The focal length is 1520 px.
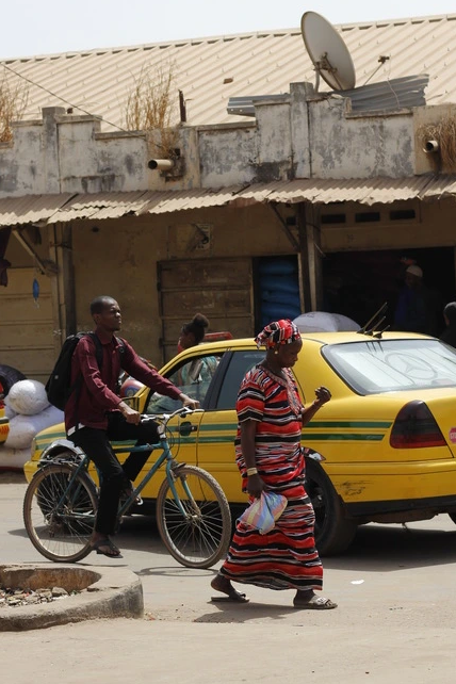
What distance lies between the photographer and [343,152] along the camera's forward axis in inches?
740

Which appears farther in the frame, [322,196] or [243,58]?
[243,58]

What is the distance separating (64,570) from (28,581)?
0.79 ft

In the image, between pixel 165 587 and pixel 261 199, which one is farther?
pixel 261 199

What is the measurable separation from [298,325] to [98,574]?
32.9 feet

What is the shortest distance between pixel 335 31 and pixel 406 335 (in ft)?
31.1

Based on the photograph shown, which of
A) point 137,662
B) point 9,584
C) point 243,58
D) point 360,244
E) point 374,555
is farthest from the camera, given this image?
point 243,58

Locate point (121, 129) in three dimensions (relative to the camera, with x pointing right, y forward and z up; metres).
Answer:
(-1.55, 22.19, 3.11)

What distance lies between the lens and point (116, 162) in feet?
66.2

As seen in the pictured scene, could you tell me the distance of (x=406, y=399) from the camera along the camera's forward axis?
9565mm

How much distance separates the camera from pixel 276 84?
23435 mm

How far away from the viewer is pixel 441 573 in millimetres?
9163

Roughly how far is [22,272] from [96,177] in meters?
2.50

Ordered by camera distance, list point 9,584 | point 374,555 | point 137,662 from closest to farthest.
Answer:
point 137,662 → point 9,584 → point 374,555

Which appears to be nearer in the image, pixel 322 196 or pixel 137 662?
pixel 137 662

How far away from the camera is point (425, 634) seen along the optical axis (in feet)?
22.7

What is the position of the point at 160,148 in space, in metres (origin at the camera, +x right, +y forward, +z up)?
(-0.88, 19.79, 2.52)

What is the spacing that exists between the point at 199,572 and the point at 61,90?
58.0ft

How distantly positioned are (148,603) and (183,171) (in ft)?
38.4

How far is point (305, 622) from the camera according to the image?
7637 millimetres

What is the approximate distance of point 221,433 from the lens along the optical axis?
34.6 ft

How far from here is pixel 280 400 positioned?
8.18m

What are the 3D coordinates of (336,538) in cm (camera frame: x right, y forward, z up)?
(69, 977, -126)
